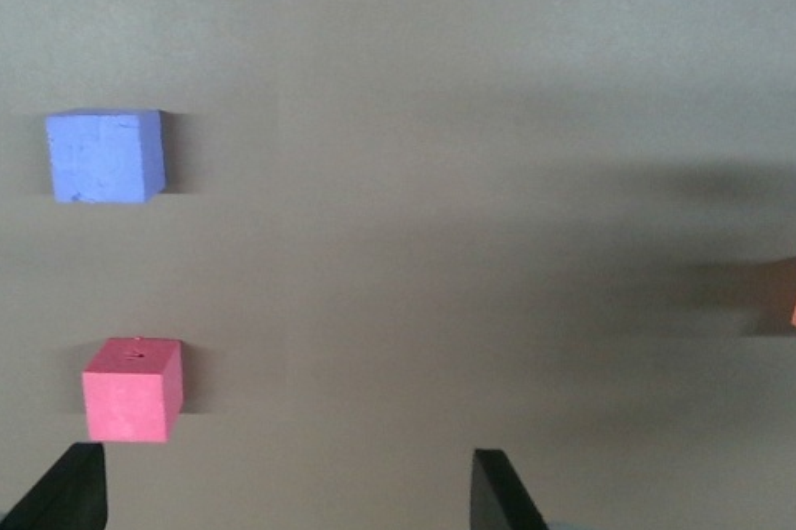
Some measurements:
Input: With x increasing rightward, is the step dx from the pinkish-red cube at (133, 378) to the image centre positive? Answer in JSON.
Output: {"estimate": "yes"}
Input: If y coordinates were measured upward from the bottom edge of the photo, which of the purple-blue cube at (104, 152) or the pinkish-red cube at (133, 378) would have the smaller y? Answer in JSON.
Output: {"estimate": "the pinkish-red cube"}
